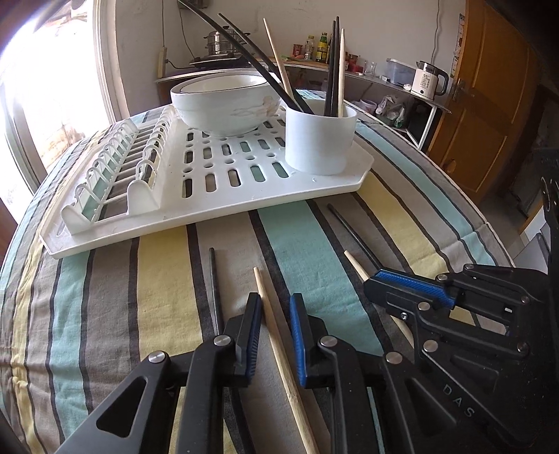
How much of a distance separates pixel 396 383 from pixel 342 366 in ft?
0.07

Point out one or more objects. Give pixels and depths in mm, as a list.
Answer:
- white cup (320, 140): 166 mm
- striped cloth (314, 244): 159 mm
- white rack (245, 196): 174 mm
- black chopstick (216, 286): 134 mm
- wooden chopstick (280, 349): 112 mm

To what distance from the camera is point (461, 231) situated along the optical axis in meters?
0.18

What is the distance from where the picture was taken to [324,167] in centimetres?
18.8

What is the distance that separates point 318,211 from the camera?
18.0 centimetres

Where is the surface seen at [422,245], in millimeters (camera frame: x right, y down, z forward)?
(135, 1, 166)

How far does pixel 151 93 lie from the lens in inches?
37.55

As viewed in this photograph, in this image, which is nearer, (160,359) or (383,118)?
(160,359)

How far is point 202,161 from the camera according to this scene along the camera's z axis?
213mm

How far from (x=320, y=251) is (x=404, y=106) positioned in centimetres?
159.3

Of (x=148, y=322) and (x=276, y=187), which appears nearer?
(x=148, y=322)

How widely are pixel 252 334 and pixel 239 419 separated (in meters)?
0.06

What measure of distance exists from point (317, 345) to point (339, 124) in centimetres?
16.3

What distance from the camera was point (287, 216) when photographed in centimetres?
17.5

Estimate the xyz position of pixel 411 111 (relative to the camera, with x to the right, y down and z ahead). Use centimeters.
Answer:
(97.3, -96.5, 110.5)

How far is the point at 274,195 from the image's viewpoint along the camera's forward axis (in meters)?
0.17

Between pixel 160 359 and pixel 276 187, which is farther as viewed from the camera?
pixel 276 187

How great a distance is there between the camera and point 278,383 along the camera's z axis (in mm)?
101
